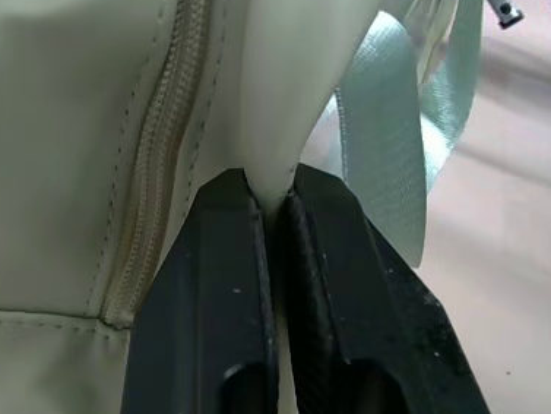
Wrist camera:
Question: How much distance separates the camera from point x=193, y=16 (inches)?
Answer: roughly 3.6 in

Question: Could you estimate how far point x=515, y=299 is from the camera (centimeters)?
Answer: roughly 26.4 cm

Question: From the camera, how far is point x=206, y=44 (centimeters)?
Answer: roughly 9.3 cm

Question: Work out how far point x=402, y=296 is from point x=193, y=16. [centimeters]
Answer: roughly 5.5 cm

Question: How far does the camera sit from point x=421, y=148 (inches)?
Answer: roughly 5.3 in

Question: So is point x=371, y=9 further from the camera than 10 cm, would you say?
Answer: no

